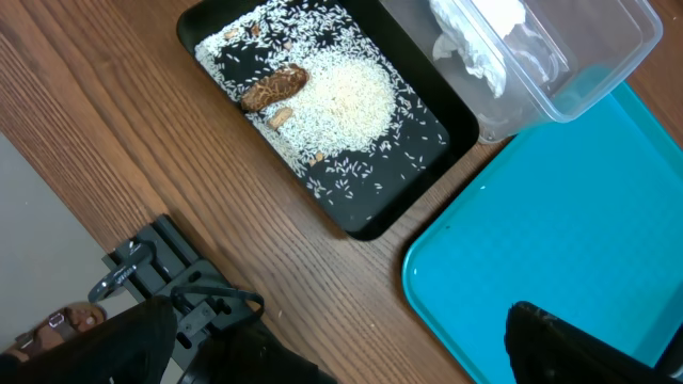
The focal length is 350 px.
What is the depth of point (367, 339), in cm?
33.7
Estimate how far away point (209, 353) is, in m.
0.18
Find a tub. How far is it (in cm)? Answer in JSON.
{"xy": [577, 74], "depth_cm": 44.0}
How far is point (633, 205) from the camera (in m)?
0.44
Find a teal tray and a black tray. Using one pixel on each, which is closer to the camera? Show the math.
Teal tray: pixel (555, 245), depth ~ 40.5 cm
Black tray: pixel (358, 226), depth ~ 35.2 cm
Depths: 35.2 < 40.5
Answer: black tray
